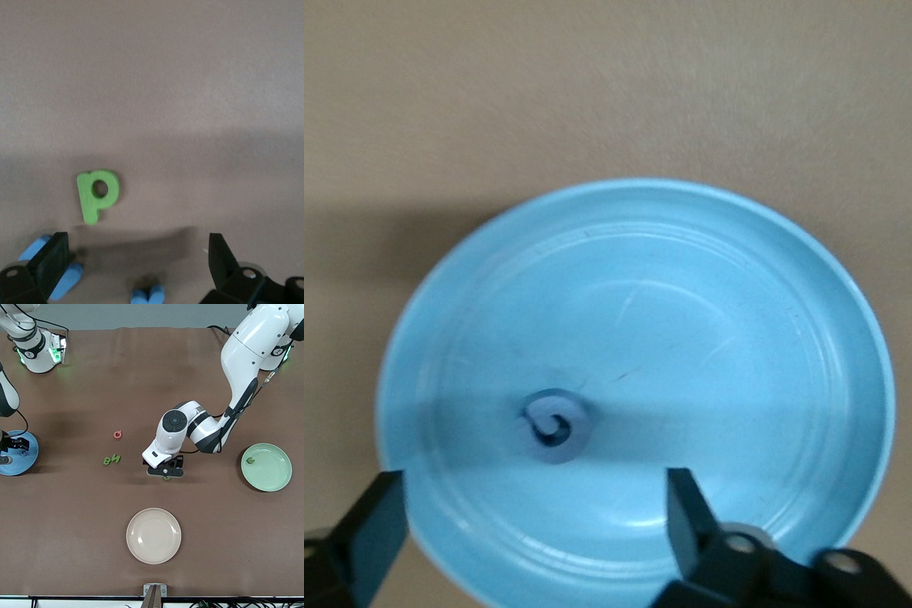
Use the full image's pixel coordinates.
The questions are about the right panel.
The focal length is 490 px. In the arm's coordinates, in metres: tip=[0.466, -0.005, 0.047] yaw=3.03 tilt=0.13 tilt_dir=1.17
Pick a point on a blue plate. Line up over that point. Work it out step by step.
Blue plate: at (768, 378)
Where the gripper would land: (544, 425)
Gap right in the image ≈ 0.093 m
Gap up in the image ≈ 0.017 m
Image right, in the arm's axes = (cos(yaw), sin(yaw)) = (cos(3.03), sin(3.03)) = (-0.994, 0.111)
Image up, in the arm's axes = (-sin(yaw), cos(yaw)) = (-0.111, -0.994)
Move = gap right × image right + gap up × image up = 0.093 × (-0.994, 0.111) + 0.017 × (-0.111, -0.994) = (-0.094, -0.007) m
New position = tip + move = (0.466, -0.005) + (-0.094, -0.007) = (0.372, -0.012) m
Distance to move = √((-0.094)² + (-0.007)²) = 0.094 m
Lined up already (within 0.02 m)? 0.094 ≥ 0.02, so no
